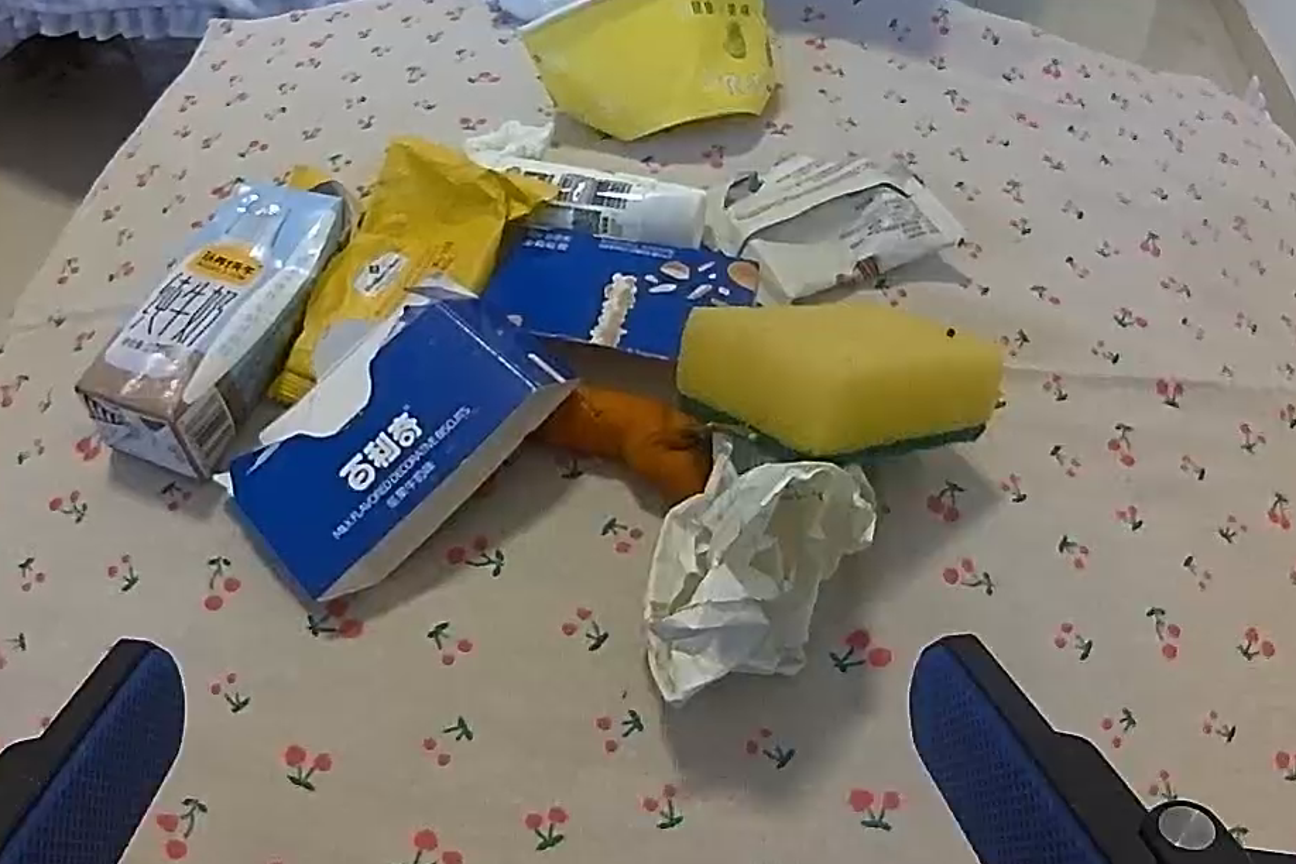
<question>To centre the blue box at [404, 458] in a zoomed-in view, which direction should the image itself be dragged, right or left?
Options: right | left</question>
<answer>right</answer>
<question>Suppose a robot must pull the blue box at [404, 458], not push it, so it ends up further off-centre in the image. Which side of the blue box at [404, 458] should the gripper hold, right or left?
Options: left | right</question>
<answer>left</answer>
